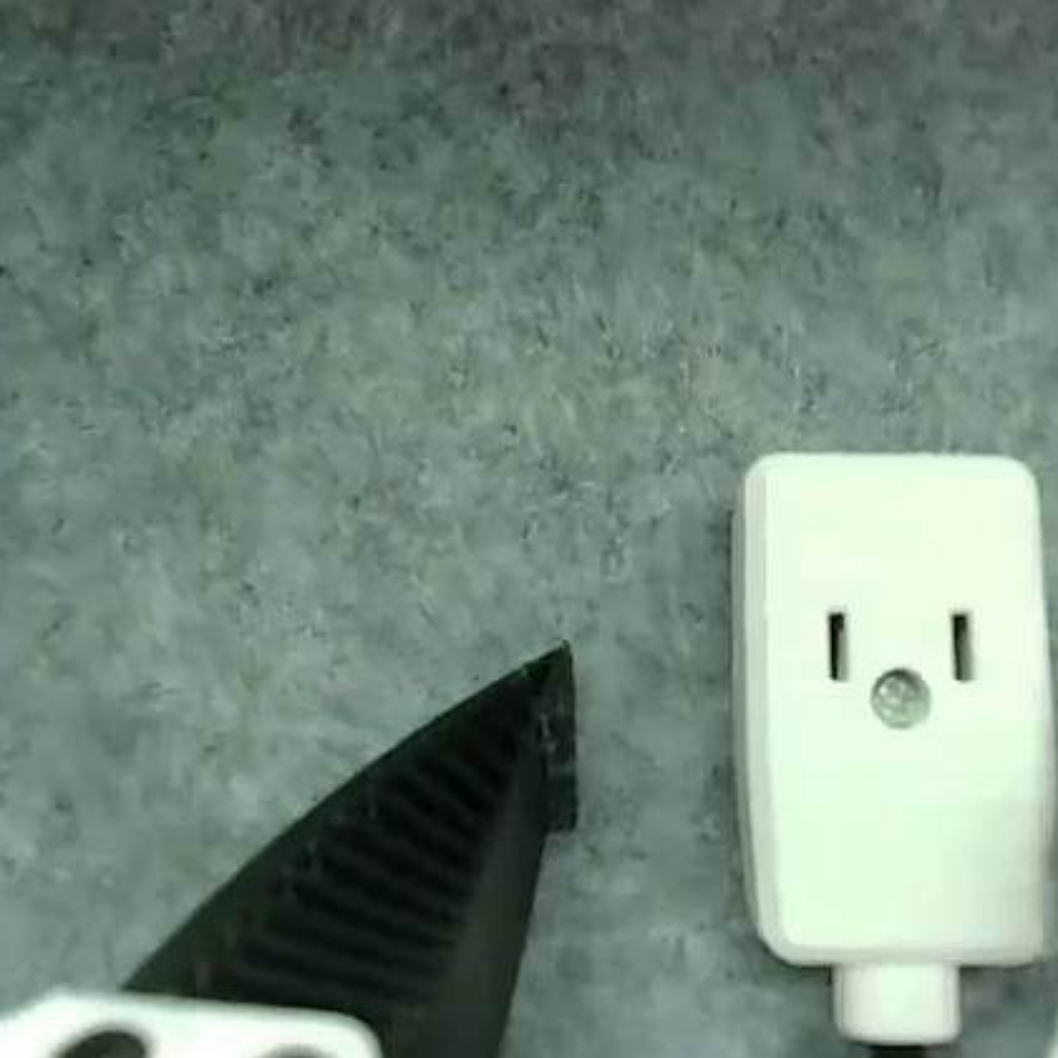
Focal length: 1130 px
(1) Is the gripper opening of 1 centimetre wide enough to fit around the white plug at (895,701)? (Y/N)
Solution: N
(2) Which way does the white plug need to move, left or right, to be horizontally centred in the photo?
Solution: left
